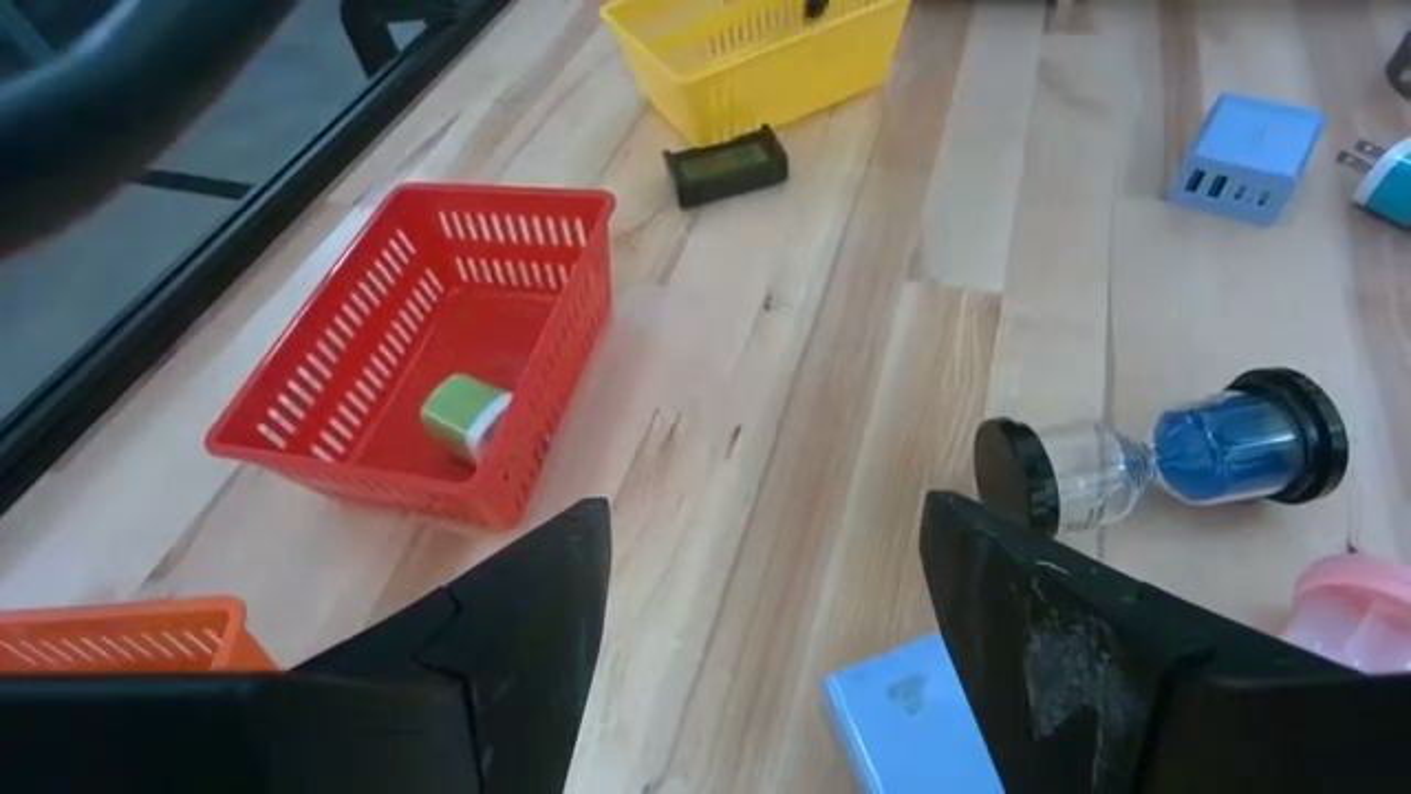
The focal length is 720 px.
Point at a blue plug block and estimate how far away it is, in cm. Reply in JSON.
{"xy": [1246, 157], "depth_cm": 31.6}
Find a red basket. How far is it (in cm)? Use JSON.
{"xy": [468, 287], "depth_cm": 36.2}
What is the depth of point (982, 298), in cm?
32.2
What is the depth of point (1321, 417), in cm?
22.0
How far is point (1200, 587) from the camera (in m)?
0.23
